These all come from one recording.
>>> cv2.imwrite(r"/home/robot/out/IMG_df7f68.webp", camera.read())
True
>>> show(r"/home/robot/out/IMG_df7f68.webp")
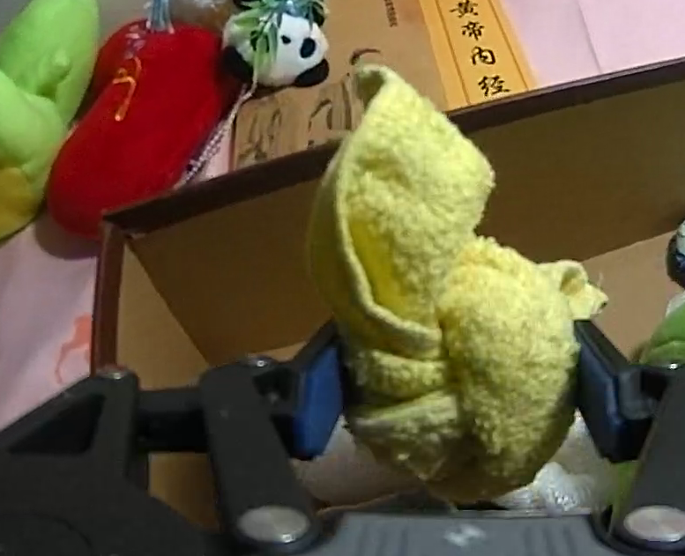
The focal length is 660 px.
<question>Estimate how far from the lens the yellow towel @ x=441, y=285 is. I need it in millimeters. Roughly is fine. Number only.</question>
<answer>127</answer>
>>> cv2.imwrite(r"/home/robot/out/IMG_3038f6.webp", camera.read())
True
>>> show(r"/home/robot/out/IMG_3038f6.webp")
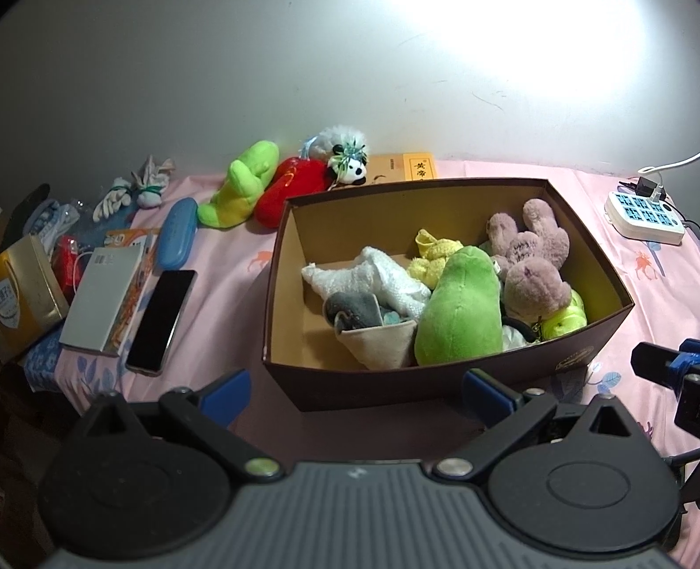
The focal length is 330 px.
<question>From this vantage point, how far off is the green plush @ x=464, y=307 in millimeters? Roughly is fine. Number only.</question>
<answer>274</answer>
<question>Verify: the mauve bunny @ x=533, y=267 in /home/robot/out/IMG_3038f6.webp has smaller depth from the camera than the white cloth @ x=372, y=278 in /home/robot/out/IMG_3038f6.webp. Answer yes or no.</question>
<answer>yes</answer>
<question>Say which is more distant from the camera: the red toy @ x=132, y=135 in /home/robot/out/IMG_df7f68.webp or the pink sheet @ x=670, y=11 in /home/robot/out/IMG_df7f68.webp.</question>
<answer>pink sheet</answer>
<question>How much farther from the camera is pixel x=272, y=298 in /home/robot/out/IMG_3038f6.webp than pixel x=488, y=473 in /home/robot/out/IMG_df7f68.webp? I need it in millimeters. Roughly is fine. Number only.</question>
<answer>149</answer>
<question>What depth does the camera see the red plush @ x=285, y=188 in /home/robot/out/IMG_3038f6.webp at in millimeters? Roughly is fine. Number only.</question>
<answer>509</answer>
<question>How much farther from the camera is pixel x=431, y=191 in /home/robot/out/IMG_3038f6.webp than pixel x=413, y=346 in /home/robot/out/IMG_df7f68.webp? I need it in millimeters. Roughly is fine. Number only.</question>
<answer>247</answer>
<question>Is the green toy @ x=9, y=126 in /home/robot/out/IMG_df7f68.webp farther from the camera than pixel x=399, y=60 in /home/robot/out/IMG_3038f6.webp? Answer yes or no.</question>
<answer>no</answer>
